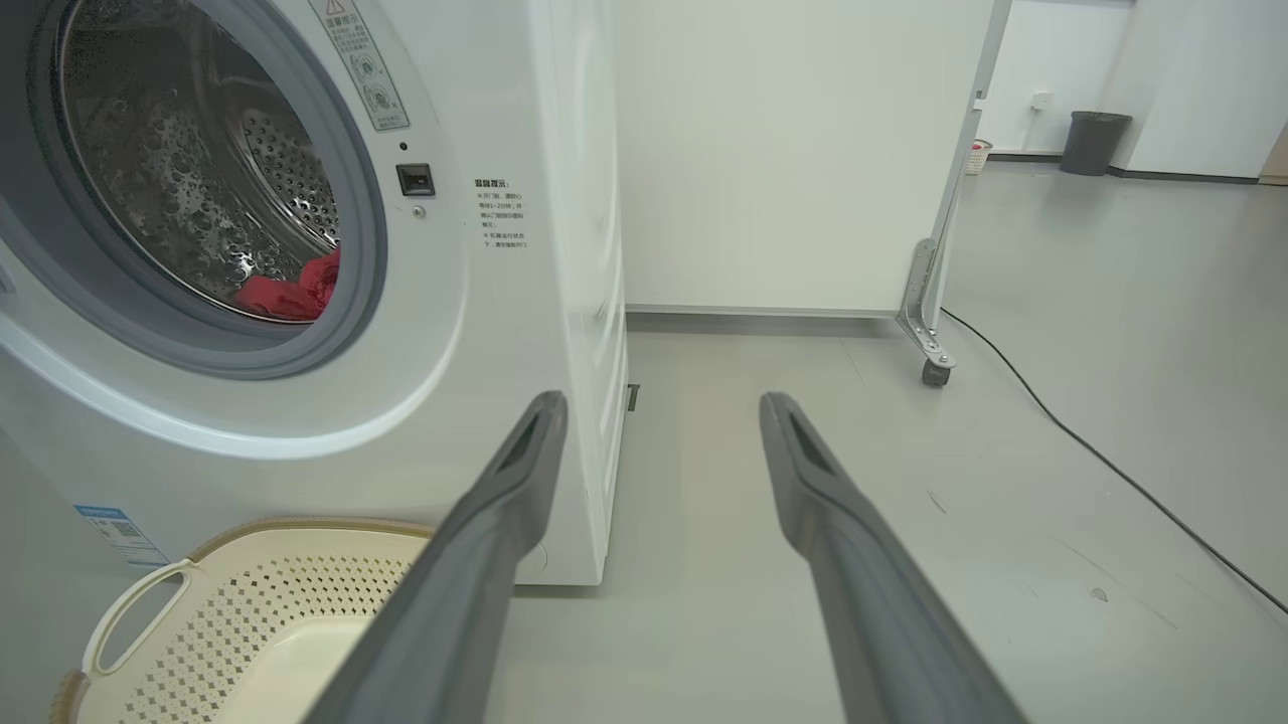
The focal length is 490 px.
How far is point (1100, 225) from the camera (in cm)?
177.7
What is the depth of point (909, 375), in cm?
96.5
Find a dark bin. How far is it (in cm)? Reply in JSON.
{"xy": [1095, 141], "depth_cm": 253.1}
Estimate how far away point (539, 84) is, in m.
0.29
